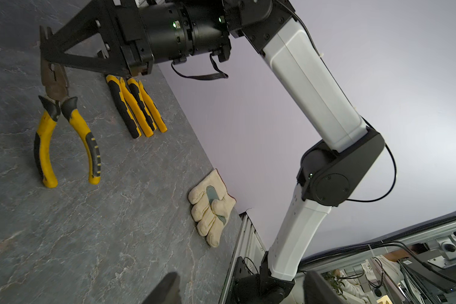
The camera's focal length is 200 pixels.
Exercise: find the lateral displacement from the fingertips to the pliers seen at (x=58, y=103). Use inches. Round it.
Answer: Around 7 in left.
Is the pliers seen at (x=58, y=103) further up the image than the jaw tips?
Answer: Yes.
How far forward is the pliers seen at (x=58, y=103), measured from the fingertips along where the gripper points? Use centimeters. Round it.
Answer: 16 cm.
